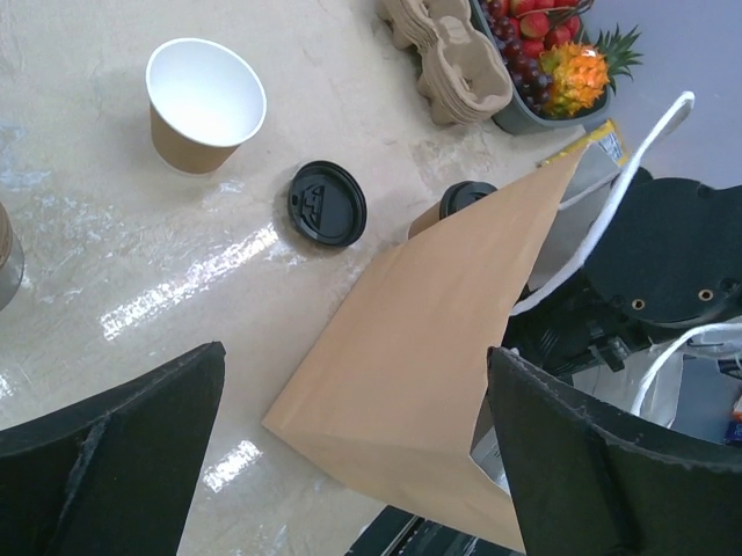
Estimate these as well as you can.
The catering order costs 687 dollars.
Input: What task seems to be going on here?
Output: Packing takeaway drinks
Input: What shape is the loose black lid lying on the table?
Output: Round
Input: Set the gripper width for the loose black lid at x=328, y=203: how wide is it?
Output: ~0.087 metres
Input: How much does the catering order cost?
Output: The catering order costs 687 dollars.
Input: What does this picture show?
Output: A robot's wrist view of a table with paper cups, black lids, a brown paper bag with white handles, stacked cardboard carriers and a basket of fruit.
